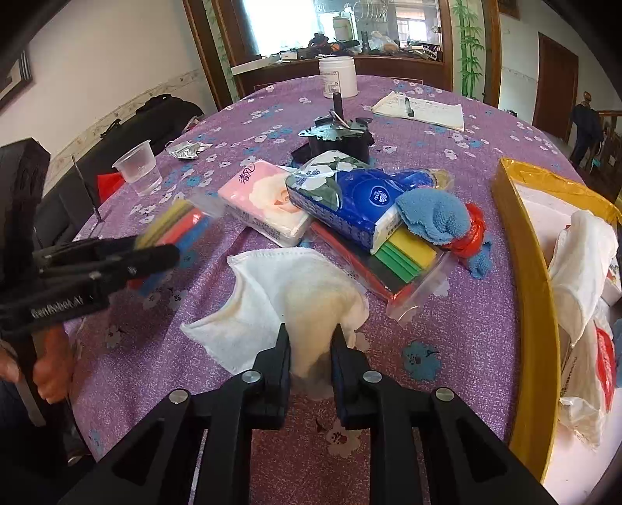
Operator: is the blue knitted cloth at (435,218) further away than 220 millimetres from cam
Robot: No.
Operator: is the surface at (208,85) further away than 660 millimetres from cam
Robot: Yes.
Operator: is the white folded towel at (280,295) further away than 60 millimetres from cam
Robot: Yes.
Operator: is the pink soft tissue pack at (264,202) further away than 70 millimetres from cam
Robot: Yes.
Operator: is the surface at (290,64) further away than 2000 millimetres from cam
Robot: No.
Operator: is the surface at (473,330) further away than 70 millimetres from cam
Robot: Yes.
